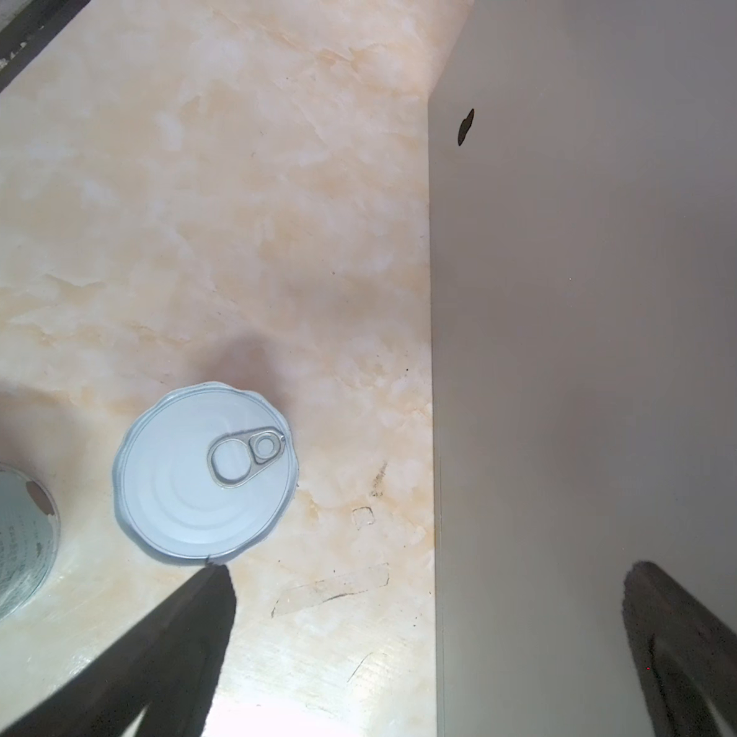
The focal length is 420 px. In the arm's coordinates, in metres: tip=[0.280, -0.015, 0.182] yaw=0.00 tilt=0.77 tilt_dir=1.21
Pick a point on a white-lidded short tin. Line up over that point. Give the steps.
White-lidded short tin: pixel (204, 471)
Spot straight below the gripper: (327, 512)
Error right in the image ≈ -0.062 m
Error up in the image ≈ 0.024 m
Image right, in the arm's axes = (cos(yaw), sin(yaw)) = (cos(0.00), sin(0.00)) = (1.000, 0.000)
Image up, in the arm's axes = (-sin(yaw), cos(yaw)) = (0.000, 1.000)
Move = error right × image right + error up × image up = -0.062 × (1.000, 0.000) + 0.024 × (0.000, 1.000) = (-0.062, 0.024) m
New position = tip + move = (0.280, -0.015) + (-0.062, 0.024) = (0.218, 0.009) m
Length of the move = √((-0.062)² + 0.024²) = 0.066 m
Already lined up (within 0.02 m)? 0.066 ≥ 0.02, so no
